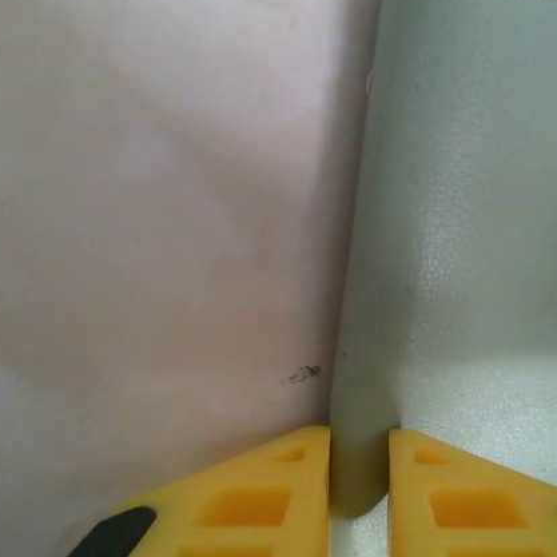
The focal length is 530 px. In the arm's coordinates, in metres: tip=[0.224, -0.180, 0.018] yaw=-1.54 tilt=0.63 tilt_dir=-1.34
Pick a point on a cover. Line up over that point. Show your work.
Cover: at (525, 206)
Spot straight below the gripper: (360, 455)
Offset right in the picture: about 0.025 m
Offset up in the picture: about 0.044 m
Picture right, in the arm's axes = (cos(yaw), sin(yaw)) = (cos(-1.54), sin(-1.54)) = (0.031, -1.000)
Picture up, in the arm's axes = (-sin(yaw), cos(yaw)) = (1.000, 0.031)
Move = offset right * picture right + offset up * picture up = 0.025 * (0.031, -1.000) + 0.044 * (1.000, 0.031) = (0.045, -0.024) m
New position = tip + move = (0.224, -0.180) + (0.045, -0.024) = (0.269, -0.204) m
Length of the move = sqrt(0.045^2 + (-0.024)^2) = 0.051 m
Lined up to begin with (within 0.02 m)? 0.051 >= 0.02, so no
